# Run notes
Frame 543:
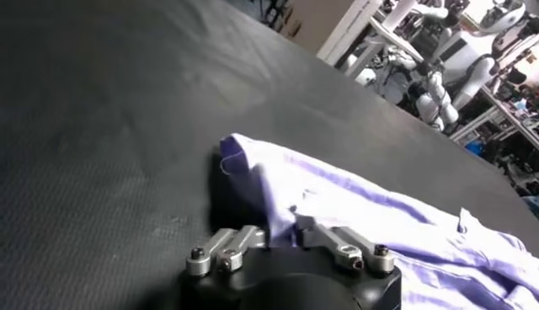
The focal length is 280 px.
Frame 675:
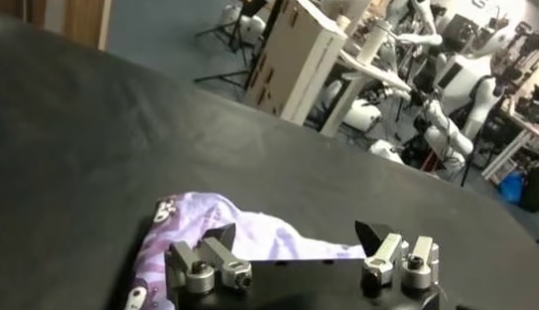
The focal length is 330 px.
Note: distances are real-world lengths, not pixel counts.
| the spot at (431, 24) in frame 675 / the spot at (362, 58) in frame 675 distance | 155.5 cm |
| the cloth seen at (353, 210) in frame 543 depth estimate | 29.3 cm |
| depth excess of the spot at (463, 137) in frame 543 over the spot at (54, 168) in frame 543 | 343.4 cm |
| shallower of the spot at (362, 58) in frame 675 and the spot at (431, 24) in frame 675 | the spot at (362, 58) in frame 675 |
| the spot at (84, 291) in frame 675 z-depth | 24.6 cm |
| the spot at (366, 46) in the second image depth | 135.4 cm |
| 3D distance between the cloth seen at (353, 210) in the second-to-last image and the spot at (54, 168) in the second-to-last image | 25.9 cm |
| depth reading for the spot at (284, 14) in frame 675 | 165.9 cm |
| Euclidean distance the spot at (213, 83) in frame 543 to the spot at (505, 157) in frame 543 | 498.6 cm |
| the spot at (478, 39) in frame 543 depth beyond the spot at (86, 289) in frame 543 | 160.8 cm |
